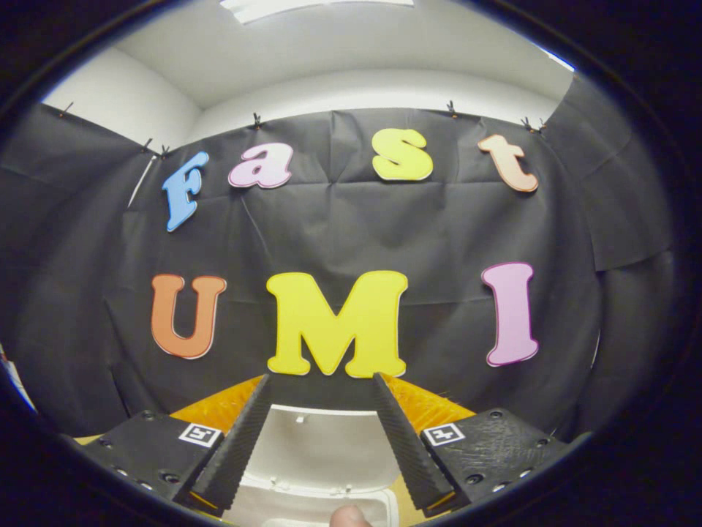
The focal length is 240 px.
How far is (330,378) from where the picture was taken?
509 millimetres

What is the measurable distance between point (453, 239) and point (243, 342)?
2.110 feet

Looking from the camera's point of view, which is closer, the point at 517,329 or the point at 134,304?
the point at 517,329

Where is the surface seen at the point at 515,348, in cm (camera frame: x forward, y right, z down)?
(44.9, 43.2, 23.8)

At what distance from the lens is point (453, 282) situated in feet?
1.787

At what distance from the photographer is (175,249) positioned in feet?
2.068

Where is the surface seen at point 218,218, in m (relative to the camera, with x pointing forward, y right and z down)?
(0.658, -0.427, -0.172)

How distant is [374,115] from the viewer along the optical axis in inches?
28.23

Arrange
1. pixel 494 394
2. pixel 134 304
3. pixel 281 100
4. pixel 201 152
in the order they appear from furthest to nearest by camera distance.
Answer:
pixel 281 100
pixel 201 152
pixel 134 304
pixel 494 394

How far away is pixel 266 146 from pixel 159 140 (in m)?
0.892

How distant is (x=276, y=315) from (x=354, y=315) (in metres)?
0.198

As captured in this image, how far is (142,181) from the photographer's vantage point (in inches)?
27.81

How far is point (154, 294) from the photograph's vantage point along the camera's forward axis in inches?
22.57

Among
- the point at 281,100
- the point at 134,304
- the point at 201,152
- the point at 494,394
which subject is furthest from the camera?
the point at 281,100

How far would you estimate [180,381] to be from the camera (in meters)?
0.496

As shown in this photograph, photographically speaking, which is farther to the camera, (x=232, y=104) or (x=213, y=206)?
(x=232, y=104)

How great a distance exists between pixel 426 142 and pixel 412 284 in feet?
1.794

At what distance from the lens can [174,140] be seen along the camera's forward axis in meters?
0.980

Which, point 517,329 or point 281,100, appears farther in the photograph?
point 281,100

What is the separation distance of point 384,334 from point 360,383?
15.3 cm

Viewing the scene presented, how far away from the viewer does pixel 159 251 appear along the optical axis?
62.6 cm

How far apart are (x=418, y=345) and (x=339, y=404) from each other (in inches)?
10.26

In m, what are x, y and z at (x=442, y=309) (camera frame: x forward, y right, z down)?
(0.528, 0.226, 0.125)
